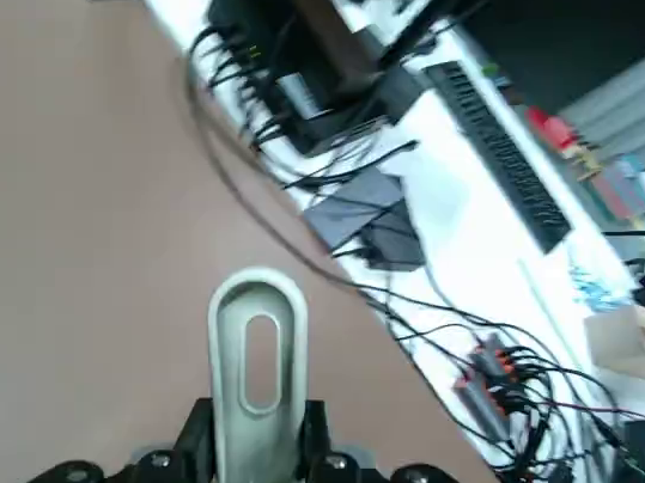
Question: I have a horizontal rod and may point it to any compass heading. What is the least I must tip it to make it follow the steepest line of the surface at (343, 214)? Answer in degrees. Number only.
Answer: 26

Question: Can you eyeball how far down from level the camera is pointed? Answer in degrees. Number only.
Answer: 47

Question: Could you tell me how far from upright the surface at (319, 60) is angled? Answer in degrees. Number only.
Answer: 4

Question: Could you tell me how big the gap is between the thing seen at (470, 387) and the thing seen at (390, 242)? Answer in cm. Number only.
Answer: 16.3

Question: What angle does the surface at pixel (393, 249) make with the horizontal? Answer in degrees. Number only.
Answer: 10

